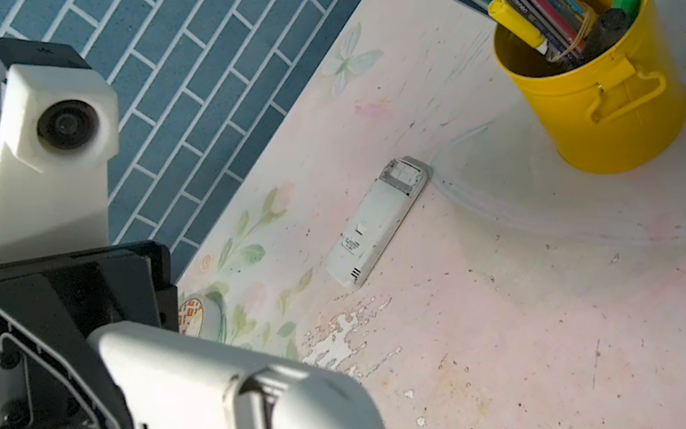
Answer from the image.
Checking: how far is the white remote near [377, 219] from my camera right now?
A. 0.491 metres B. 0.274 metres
A.
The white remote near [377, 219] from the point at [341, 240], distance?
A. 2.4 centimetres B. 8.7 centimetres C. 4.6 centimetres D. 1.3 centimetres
C.
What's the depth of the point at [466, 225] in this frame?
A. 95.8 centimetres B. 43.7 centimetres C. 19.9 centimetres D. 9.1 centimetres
B.
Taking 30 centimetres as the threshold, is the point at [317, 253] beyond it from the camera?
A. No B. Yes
B.
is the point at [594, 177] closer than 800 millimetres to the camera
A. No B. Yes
B.
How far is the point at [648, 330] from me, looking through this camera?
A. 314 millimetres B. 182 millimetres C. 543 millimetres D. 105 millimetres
A.
